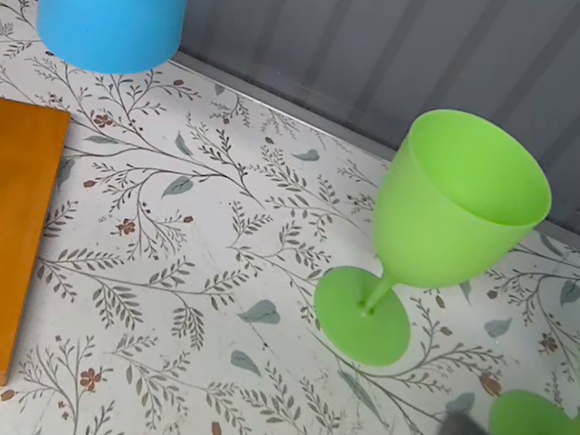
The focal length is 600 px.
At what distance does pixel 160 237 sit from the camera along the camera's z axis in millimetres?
471

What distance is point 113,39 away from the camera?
28.1 centimetres

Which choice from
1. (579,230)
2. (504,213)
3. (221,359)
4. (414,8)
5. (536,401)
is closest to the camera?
(504,213)

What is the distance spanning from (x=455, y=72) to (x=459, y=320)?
206mm

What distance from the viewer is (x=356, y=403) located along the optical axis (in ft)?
1.496

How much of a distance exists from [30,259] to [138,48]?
0.183 meters

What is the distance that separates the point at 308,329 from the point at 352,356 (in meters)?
0.035

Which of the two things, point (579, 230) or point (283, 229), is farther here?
point (579, 230)

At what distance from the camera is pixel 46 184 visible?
43.5 centimetres

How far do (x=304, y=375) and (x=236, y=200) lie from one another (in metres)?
0.143

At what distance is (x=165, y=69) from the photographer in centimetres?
58.1

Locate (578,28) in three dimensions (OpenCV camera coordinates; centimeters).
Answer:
(23.1, -14.9, 52.8)

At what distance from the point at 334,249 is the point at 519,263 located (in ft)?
0.575

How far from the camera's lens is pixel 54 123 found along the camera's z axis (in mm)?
471

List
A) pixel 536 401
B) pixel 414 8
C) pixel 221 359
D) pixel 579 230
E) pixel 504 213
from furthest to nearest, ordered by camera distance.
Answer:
pixel 579 230 → pixel 414 8 → pixel 536 401 → pixel 221 359 → pixel 504 213

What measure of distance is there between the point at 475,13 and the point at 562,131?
5.36 inches

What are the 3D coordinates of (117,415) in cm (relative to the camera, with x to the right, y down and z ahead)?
(-11.1, 11.3, 38.9)

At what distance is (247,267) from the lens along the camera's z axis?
0.485m

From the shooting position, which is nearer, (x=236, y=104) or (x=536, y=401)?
(x=536, y=401)

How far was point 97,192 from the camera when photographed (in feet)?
1.556

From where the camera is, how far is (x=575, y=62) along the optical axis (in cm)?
54.8

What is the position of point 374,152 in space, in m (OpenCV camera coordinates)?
(0.077, -0.064, 0.614)
